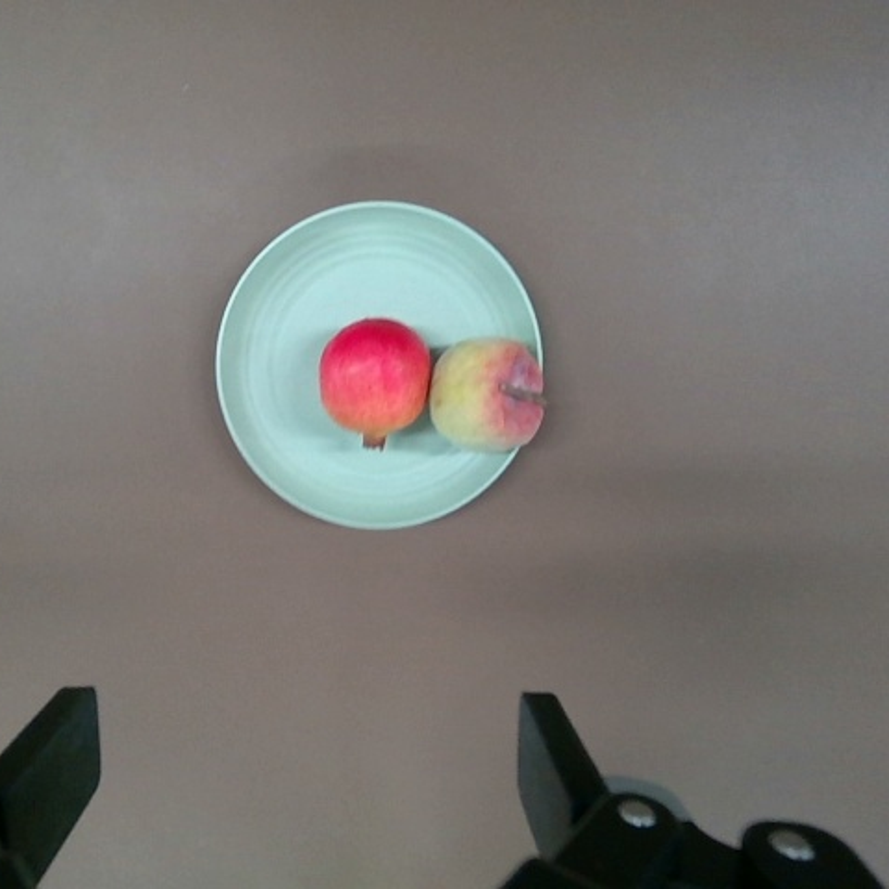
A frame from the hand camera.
Does the pomegranate seen at [376, 365] fit in 100 millimetres of space side to side?
yes
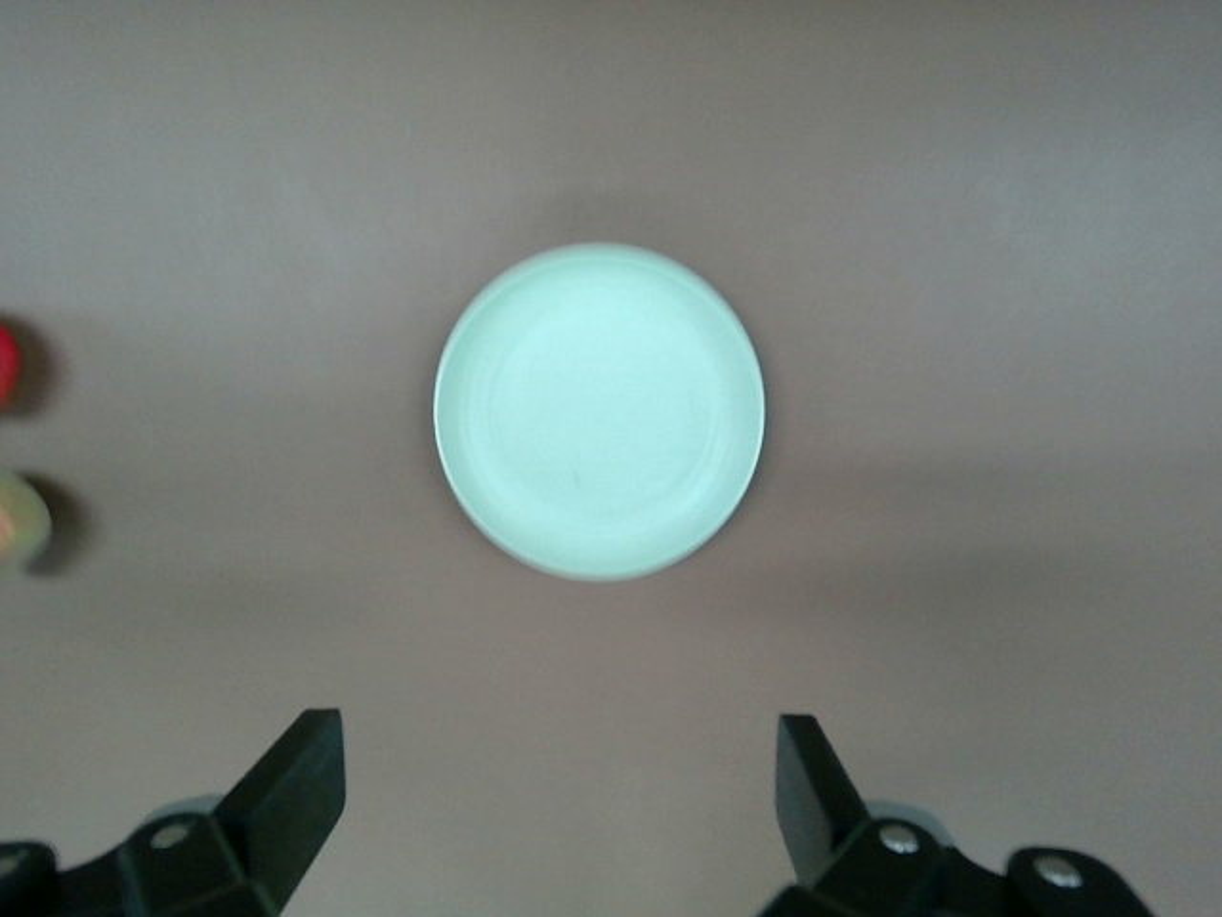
Does the plate seen at [600, 392] fit in 170 millimetres of space side to side?
no
